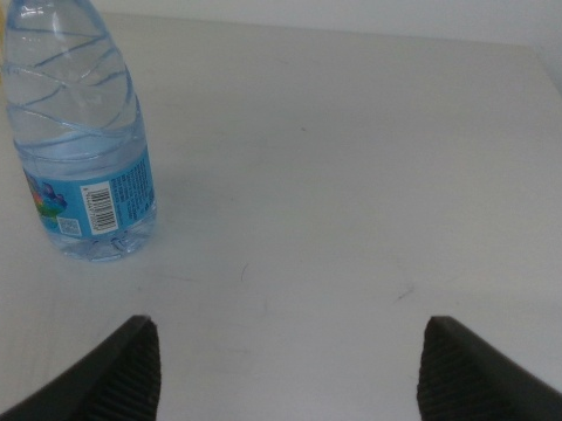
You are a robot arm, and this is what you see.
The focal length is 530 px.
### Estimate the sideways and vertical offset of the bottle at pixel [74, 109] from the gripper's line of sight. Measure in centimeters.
9.3 cm left, 3.3 cm up

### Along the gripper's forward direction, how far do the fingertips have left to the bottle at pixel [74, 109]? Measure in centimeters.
approximately 14.0 cm

